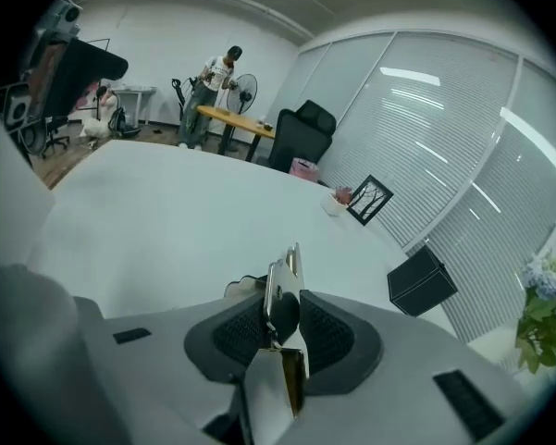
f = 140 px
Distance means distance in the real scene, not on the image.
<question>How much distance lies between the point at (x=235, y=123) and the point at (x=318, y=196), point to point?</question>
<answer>1048 mm</answer>
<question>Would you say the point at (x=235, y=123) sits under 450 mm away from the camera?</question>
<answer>no</answer>
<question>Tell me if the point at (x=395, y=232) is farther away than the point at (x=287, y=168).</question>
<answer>no</answer>
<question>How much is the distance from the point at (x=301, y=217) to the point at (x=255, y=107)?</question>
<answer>3218 mm</answer>
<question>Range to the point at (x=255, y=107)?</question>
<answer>2413 mm</answer>
